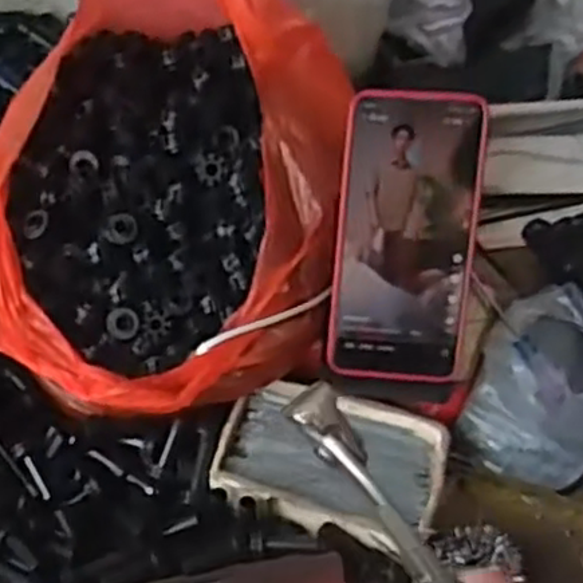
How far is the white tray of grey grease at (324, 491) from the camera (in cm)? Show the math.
Opposite edges: (221, 432), (441, 496)
Actual span parallel to the image plane ≈ 13.6 cm
Apparent span = sqrt((441 - 221)^2 + (496 - 432)^2) = 229 px
Focal length ≈ 850 px
Distance = focal length * actual span / apparent span = 850 * 13.6 / 229 = 50.5 cm
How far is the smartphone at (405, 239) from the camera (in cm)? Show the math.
Opposite edges: (420, 91), (389, 384)
Actual span parallel to the image plane ≈ 17.0 cm
Apparent span = sqrt((420 - 389)^2 + (384 - 91)^2) = 295 px
Distance = focal length * actual span / apparent span = 850 * 17.0 / 295 = 49.0 cm
